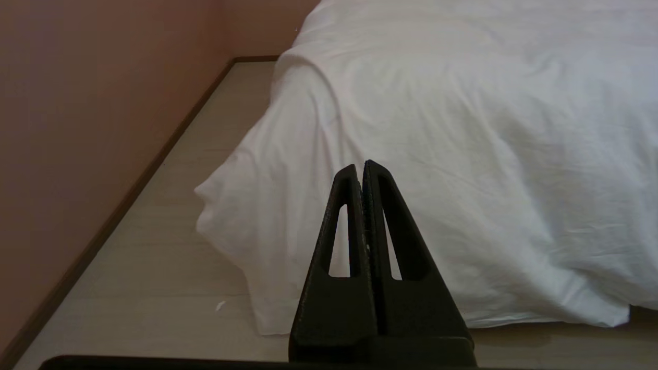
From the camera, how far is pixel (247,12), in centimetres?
About 254.6 centimetres from the camera.
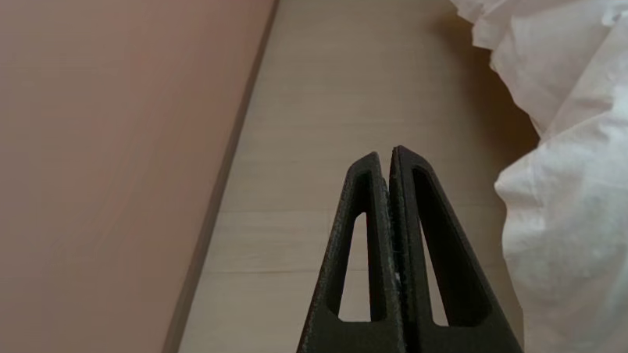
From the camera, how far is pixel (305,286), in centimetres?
About 102.5 centimetres from the camera.
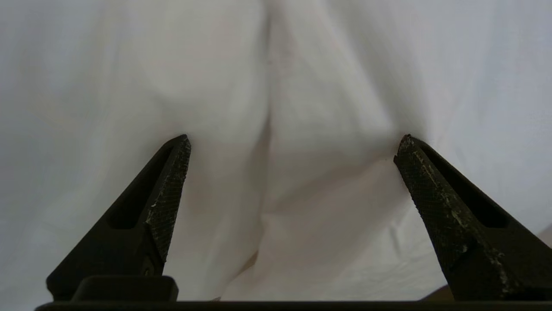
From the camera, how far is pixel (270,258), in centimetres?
About 16.4 centimetres from the camera.
